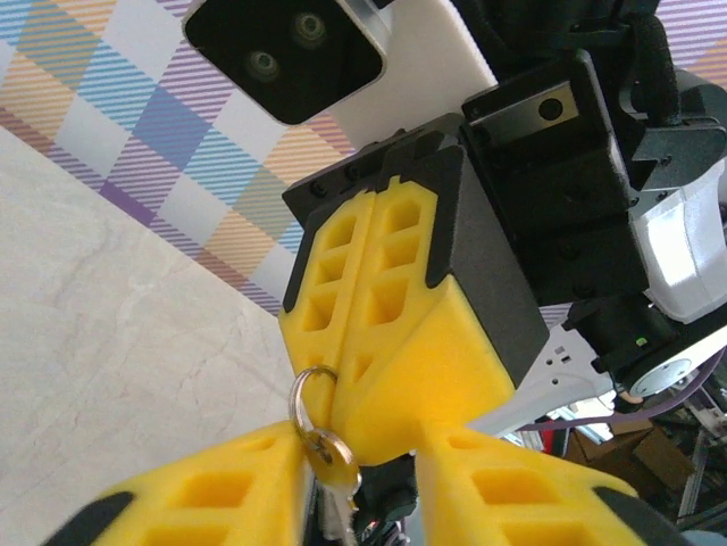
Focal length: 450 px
Q1. Could you estimate how far the spot at (x=259, y=271) is from the camera?
A1. About 29.2 inches

Q2. depth check: the spot at (x=311, y=215) beyond the spot at (x=710, y=294)?
A2. No

Q3. How far is the spot at (x=682, y=123) from me, looking through this camera?
A3. About 7.6 inches

